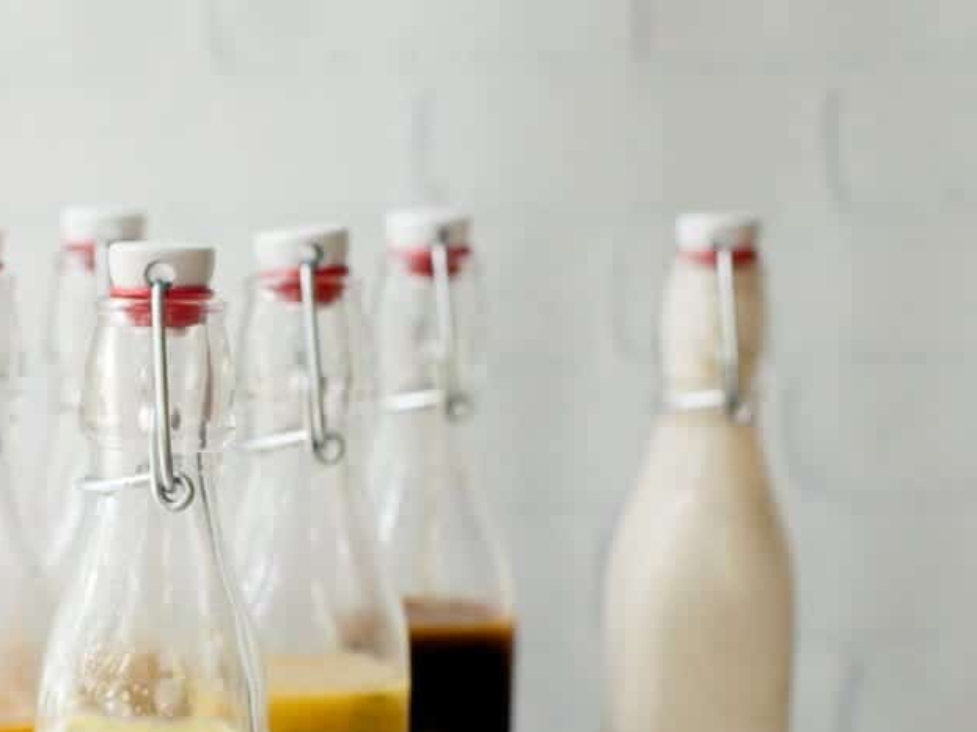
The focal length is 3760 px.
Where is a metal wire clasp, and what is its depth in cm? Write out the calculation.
Pixel: (164, 415)
Opposite edges: (154, 264), (170, 509)
Span in pixels = sqrt((170 - 154)^2 + (509 - 264)^2) = 246 px
True span ≈ 5.5 cm
Depth = focal length * true span / span in pixels = 3760 * 5.5 / 246 = 84.1 cm
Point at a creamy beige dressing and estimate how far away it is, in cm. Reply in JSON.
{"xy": [701, 643], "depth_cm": 101.6}
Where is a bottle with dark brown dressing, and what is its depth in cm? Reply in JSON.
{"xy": [443, 566], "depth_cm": 102.8}
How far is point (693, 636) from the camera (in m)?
1.016
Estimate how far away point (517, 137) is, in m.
1.149
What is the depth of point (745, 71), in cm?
114.7
